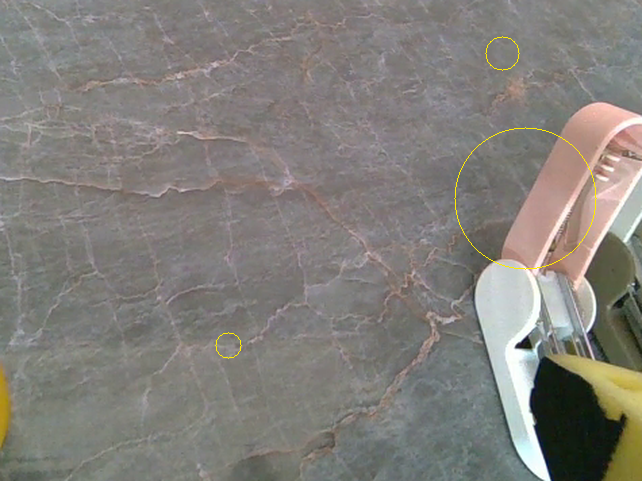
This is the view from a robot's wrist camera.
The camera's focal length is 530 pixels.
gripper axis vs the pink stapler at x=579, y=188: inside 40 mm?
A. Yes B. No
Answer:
B
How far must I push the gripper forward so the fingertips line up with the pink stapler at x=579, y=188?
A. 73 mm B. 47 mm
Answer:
A
